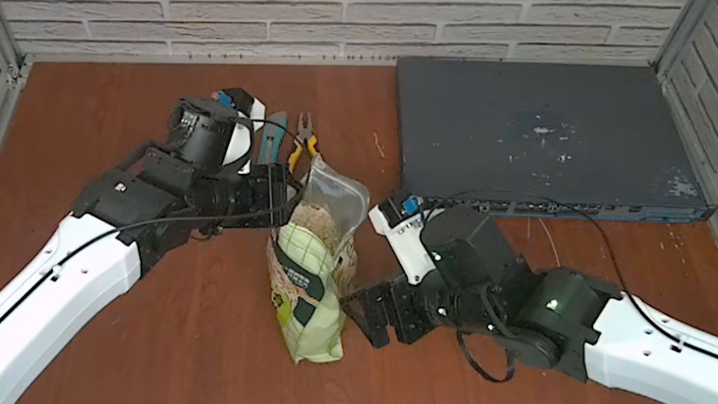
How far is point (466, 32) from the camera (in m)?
1.227
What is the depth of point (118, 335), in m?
0.912
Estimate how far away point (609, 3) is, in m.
1.178
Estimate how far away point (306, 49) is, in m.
1.256
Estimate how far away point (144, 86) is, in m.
1.242
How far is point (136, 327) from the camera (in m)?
0.920
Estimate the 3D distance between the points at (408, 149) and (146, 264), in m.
0.587
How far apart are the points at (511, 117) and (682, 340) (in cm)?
61.7
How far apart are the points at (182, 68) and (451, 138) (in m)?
0.501
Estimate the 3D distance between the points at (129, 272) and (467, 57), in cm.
89.3
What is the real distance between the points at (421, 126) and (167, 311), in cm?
48.2
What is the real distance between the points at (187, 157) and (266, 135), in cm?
51.7
